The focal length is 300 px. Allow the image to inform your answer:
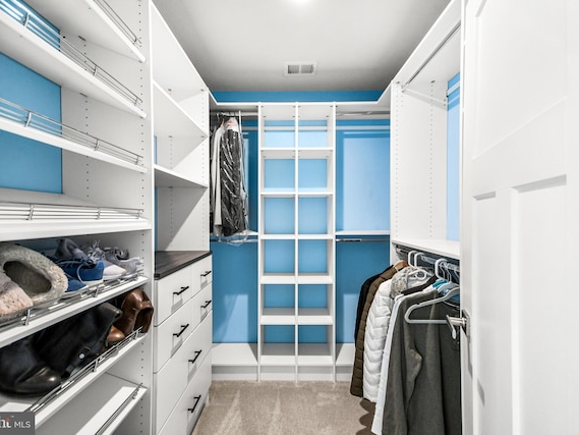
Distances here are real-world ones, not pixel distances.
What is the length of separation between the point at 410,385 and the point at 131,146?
5.31ft

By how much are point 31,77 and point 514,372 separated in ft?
6.14

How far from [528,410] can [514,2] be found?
0.89 meters

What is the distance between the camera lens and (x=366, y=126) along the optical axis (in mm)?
2852

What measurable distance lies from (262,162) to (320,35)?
1044mm

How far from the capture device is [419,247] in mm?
1659

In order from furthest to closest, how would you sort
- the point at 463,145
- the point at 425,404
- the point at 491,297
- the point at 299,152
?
the point at 299,152, the point at 425,404, the point at 463,145, the point at 491,297

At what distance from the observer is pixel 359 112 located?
2682 mm

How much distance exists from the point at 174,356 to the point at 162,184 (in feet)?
3.92

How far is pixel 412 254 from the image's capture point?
1.93 m

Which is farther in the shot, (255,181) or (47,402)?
(255,181)

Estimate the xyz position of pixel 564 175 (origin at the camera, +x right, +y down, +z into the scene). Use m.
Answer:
(0.45, -0.07, 0.48)

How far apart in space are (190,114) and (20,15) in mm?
1164

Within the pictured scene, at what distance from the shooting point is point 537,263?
1.90 ft

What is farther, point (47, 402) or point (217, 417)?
point (217, 417)

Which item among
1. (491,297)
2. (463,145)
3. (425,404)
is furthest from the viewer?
(425,404)

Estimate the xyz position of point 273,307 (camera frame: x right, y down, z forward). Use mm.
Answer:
(-155, 856, 2848)

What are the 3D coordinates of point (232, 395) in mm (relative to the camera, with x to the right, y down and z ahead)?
(-435, 1360, 2277)

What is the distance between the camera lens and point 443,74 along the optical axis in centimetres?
208

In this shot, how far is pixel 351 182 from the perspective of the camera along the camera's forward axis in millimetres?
2874

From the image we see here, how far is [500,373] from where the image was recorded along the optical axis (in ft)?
2.42

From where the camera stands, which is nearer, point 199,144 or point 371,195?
point 199,144

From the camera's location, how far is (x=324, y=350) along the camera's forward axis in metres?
2.66
